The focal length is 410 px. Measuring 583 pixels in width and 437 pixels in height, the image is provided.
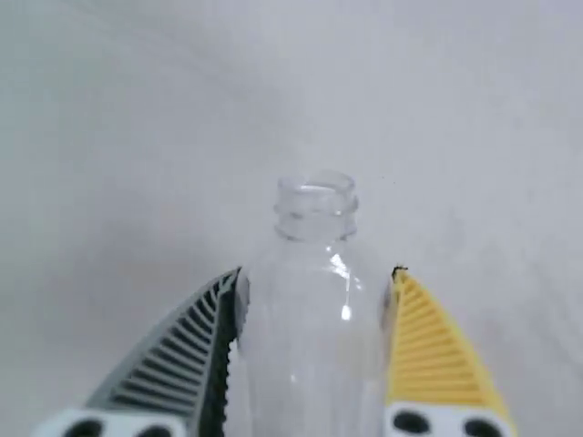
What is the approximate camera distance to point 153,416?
0.079 metres

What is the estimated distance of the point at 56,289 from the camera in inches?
8.69

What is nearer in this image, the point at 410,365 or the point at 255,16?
the point at 410,365

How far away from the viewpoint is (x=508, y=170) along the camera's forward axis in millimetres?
194

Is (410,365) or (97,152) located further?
(97,152)

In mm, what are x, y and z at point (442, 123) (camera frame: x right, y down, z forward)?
(71, -46, 195)

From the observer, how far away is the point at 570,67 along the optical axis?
0.188 m

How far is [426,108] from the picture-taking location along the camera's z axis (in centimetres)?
19.5

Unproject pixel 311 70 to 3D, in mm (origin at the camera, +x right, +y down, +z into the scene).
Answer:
(9, -73, 199)

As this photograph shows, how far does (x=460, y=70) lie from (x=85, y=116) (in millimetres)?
186

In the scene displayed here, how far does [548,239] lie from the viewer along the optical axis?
0.195 meters

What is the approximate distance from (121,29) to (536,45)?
198 millimetres

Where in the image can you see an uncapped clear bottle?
[314, 273]

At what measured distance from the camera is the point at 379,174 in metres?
0.200

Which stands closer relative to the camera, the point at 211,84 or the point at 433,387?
the point at 433,387

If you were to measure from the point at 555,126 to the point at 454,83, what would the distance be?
1.98 inches

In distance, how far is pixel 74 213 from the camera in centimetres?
21.6

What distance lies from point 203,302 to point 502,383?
0.164 m
